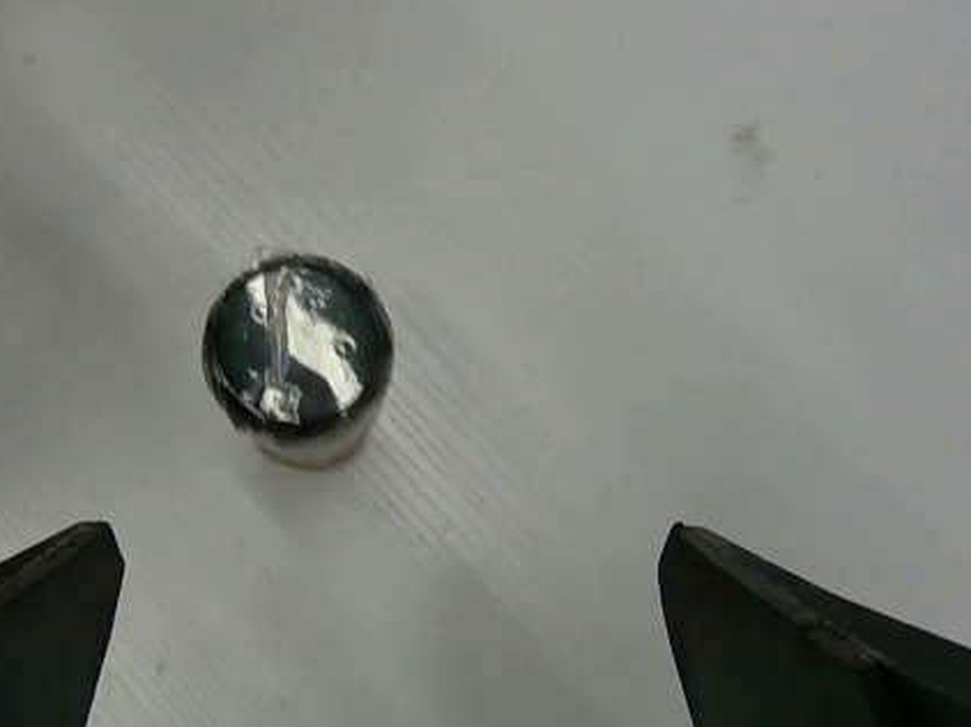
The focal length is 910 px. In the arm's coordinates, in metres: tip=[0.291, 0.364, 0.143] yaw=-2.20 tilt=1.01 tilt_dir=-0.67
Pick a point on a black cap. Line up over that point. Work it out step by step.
Black cap: at (295, 339)
Where the gripper would land: (364, 551)
Error right in the image ≈ -0.017 m
Error up in the image ≈ 0.043 m
Image right, in the arm's axes = (cos(yaw), sin(yaw)) = (cos(-2.20), sin(-2.20)) = (-0.589, -0.808)
Image up, in the arm's axes = (-sin(yaw), cos(yaw)) = (0.808, -0.589)
Move = error right × image right + error up × image up = -0.017 × (-0.589, -0.808) + 0.043 × (0.808, -0.589) = (0.045, -0.012) m
Target = tip + move = (0.291, 0.364) + (0.045, -0.012) = (0.336, 0.352) m
Distance to move = √(0.045² + (-0.012)²) = 0.047 m
Lined up already (within 0.02 m)? 0.047 ≥ 0.02, so no
